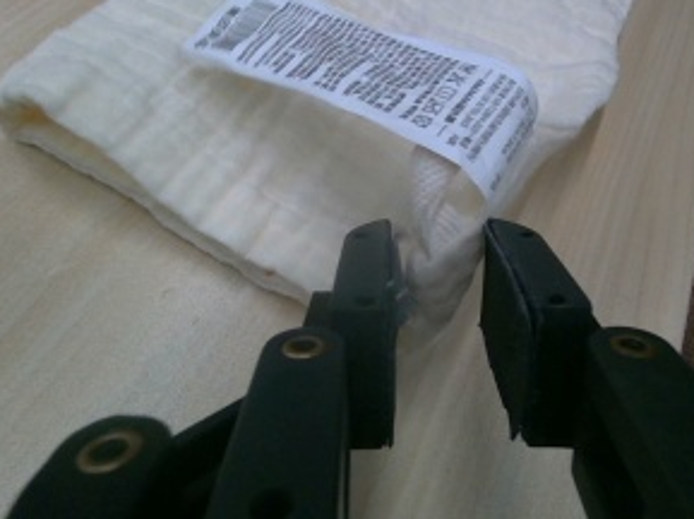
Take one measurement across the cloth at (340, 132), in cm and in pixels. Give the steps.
Actual size ≈ 15.0 cm
Edge pixels: (6, 132), (577, 132)
Size in the image = 577 − 6 = 571 px
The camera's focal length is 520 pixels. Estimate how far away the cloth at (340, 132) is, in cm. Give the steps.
Distance = focal length × actual size ÷ size in the image = 520 × 15.0 ÷ 571 = 13.7 cm
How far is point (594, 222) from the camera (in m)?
0.16
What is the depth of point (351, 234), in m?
0.10
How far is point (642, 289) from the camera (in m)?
0.15
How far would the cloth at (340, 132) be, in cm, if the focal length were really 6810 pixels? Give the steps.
Distance = focal length × actual size ÷ size in the image = 6810 × 15.0 ÷ 571 = 178.9 cm
